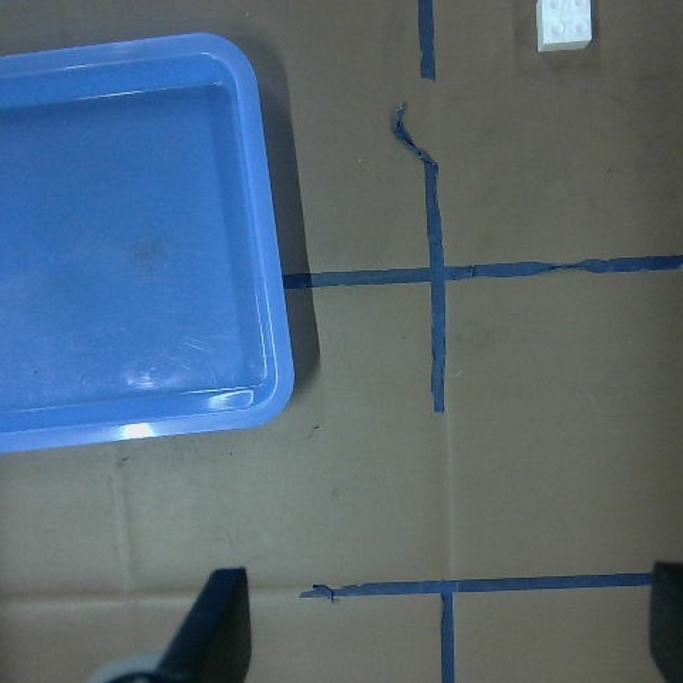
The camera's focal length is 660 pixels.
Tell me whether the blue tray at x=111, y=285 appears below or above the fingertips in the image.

above

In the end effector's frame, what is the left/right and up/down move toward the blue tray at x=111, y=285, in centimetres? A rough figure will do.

left: 22 and up: 6

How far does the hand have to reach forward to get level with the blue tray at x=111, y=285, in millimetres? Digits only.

329

